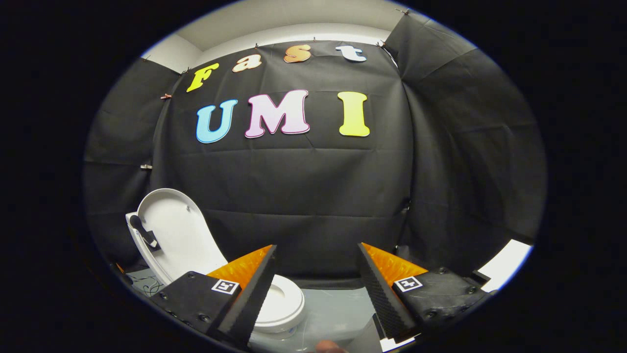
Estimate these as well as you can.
Prompt: How far back from the lens is the spot at x=410, y=236?
Response: about 30.6 inches

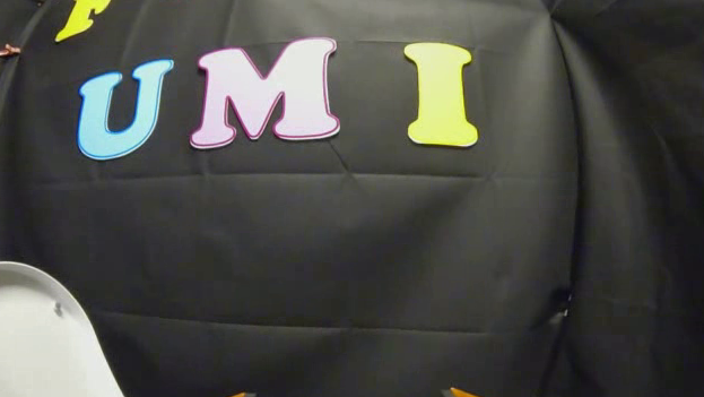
Prompt: How far back from the lens is the spot at x=454, y=135?
Response: about 35.1 inches

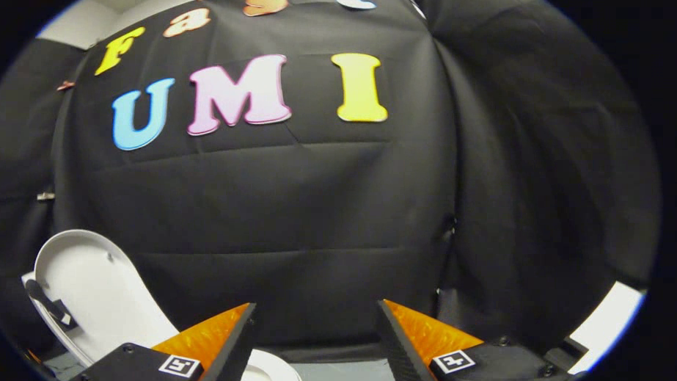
Prompt: How far back from the lens is the spot at x=149, y=140?
Response: about 27.6 inches

